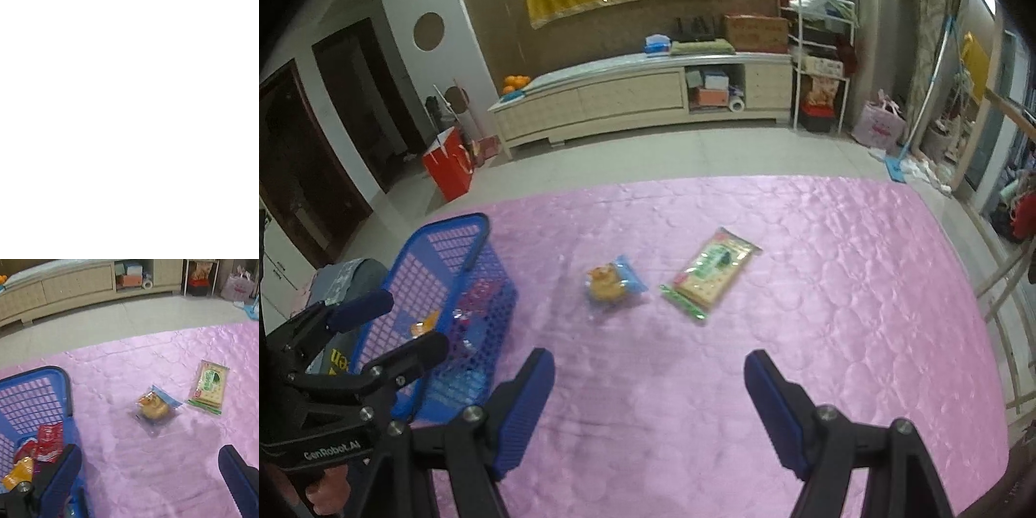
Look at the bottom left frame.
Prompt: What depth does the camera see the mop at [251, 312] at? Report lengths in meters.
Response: 1.48m

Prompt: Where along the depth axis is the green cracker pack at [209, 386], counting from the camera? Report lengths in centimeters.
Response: 39cm

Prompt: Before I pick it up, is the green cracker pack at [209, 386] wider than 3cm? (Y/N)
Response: Y

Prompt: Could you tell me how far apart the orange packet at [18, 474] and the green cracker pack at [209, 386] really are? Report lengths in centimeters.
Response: 37cm

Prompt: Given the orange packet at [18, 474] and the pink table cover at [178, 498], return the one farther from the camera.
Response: the pink table cover

